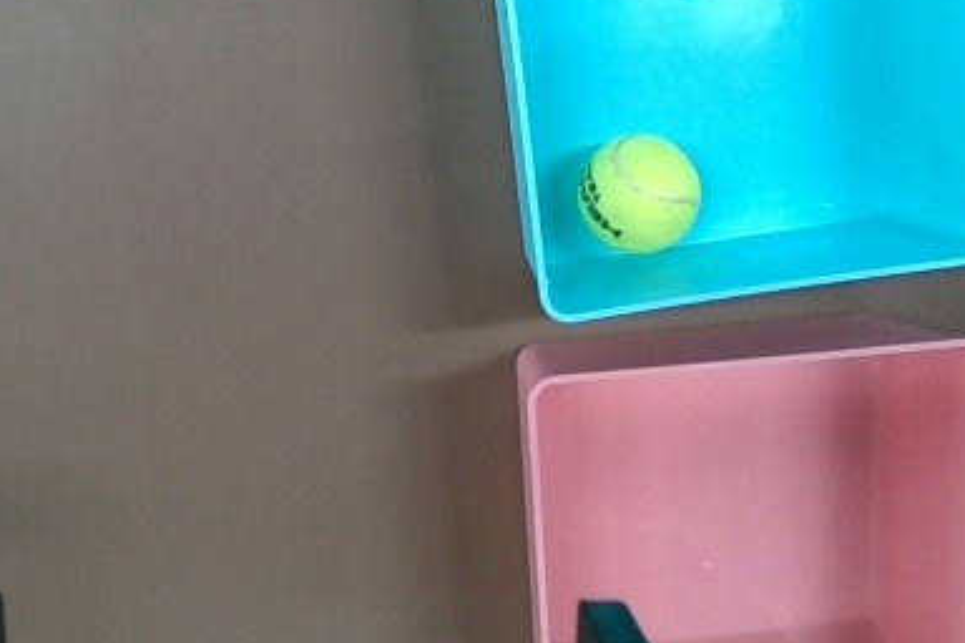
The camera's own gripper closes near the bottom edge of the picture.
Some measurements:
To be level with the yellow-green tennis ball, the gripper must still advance 364 mm.
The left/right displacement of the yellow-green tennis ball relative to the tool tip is 162 mm right.
